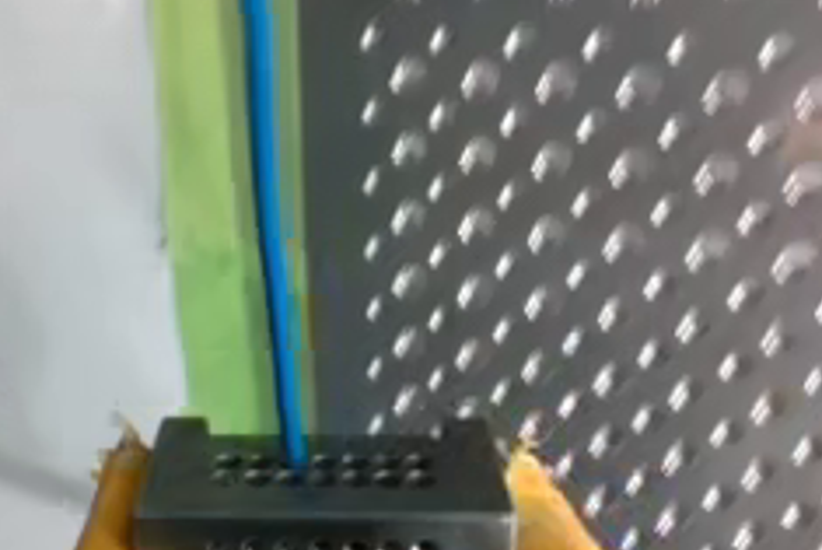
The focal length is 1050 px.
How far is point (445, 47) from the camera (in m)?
0.276
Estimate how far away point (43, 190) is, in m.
0.364
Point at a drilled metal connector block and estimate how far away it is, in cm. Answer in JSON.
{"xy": [379, 523], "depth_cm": 11.0}
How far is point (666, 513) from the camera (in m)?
0.298
